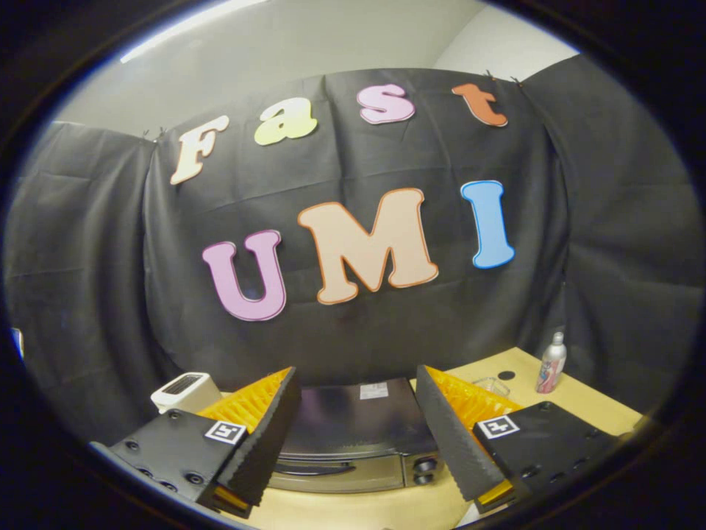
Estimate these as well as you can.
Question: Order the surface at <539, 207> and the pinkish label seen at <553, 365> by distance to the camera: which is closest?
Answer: The pinkish label seen at <553, 365> is nearer the lens.

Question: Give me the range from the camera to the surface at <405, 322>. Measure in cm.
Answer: Looks like 69.3cm.

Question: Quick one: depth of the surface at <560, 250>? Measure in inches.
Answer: 26.4in, roughly.

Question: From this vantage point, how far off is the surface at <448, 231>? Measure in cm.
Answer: Close to 66.4cm.

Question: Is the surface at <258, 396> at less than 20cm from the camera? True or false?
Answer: true

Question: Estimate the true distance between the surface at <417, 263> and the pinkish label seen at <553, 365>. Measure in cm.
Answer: It's about 49.9cm.

